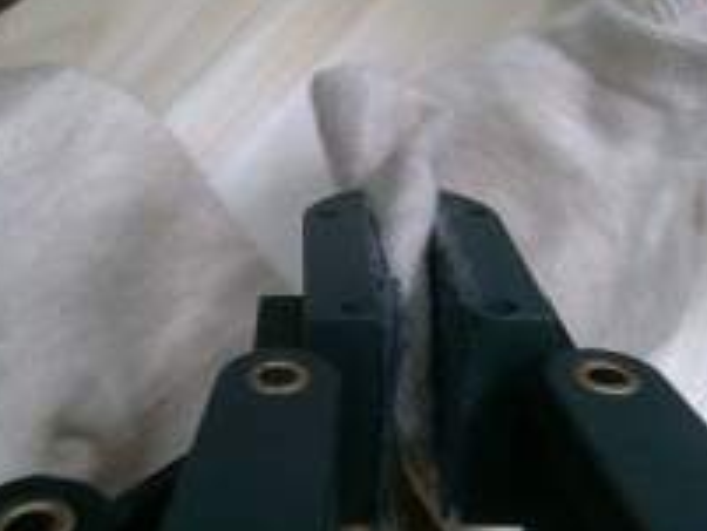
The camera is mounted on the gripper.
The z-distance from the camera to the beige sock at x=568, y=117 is 12.7 cm.
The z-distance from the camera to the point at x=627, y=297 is 11.9 cm.
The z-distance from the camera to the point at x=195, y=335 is 11.1 cm.
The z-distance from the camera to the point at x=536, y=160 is 12.3 cm.
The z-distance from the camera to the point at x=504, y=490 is 8.2 cm.
